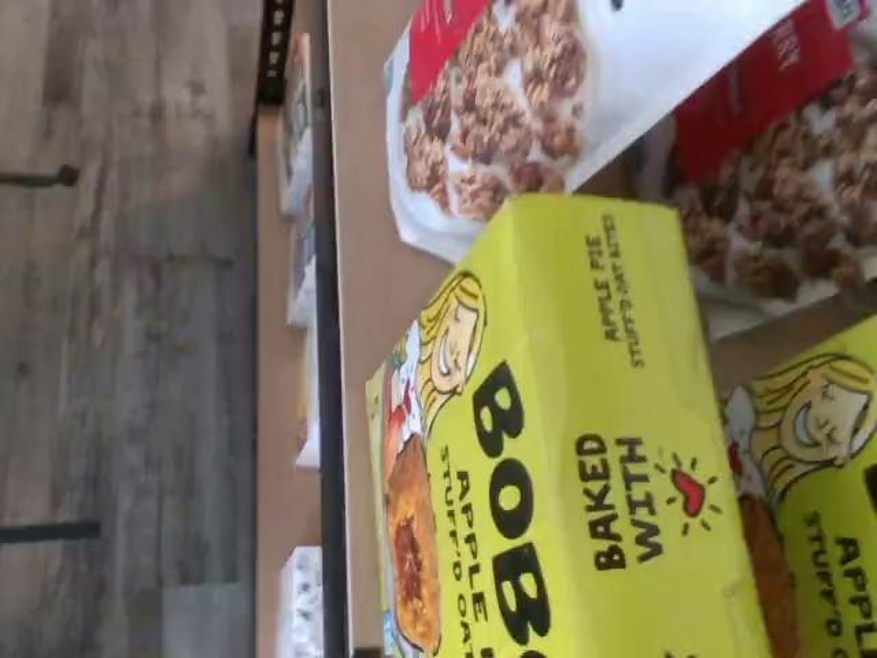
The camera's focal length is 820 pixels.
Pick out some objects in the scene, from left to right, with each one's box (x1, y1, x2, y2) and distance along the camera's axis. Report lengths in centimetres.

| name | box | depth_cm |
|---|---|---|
| granola bag | [286, 215, 317, 328] | 92.6 |
| yellow-green snack box | [367, 196, 769, 658] | 17.8 |
| granola bag | [385, 0, 800, 262] | 29.5 |
| granola bag | [637, 0, 877, 315] | 32.7 |
| yellow-green snack box | [725, 319, 877, 658] | 26.3 |

